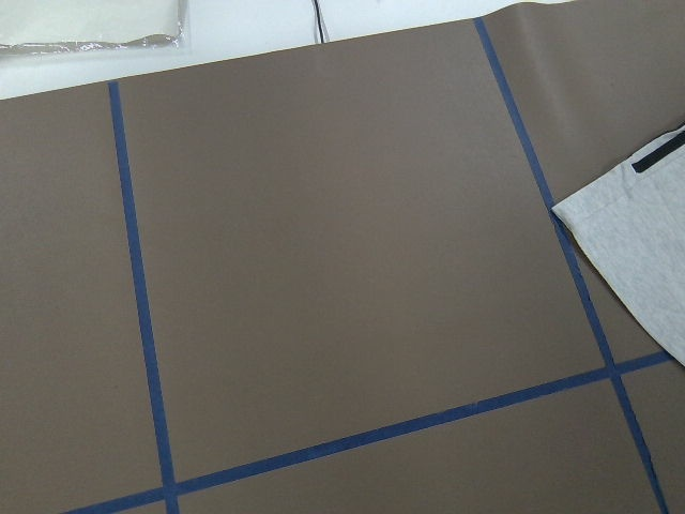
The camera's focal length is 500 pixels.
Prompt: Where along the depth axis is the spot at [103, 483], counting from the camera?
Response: 412 mm

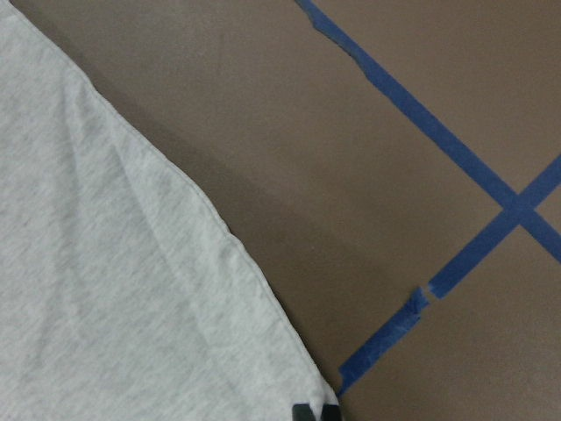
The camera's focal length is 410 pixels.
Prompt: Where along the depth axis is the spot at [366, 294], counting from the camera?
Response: 203 mm

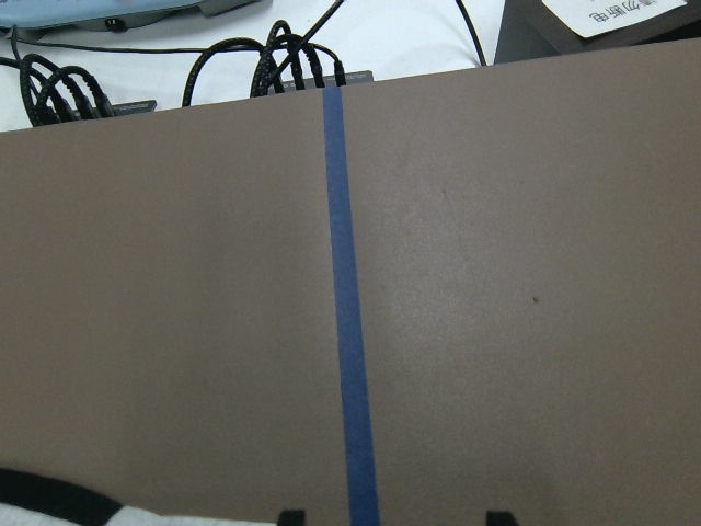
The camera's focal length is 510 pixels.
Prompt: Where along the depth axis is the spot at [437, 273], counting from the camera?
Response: 217 mm

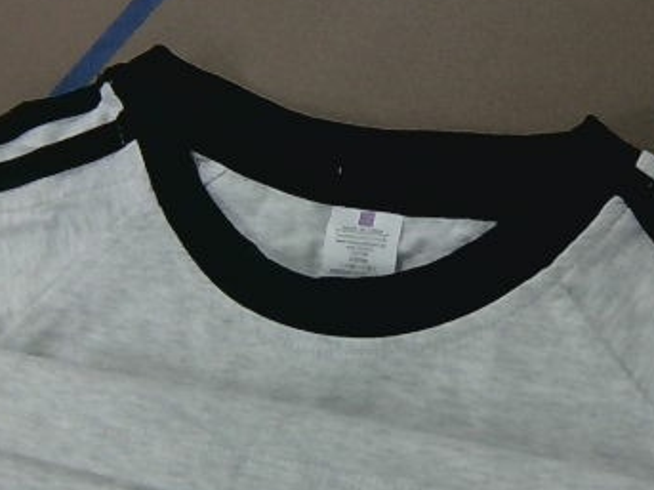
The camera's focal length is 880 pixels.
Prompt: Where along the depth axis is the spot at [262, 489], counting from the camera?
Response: 299 mm

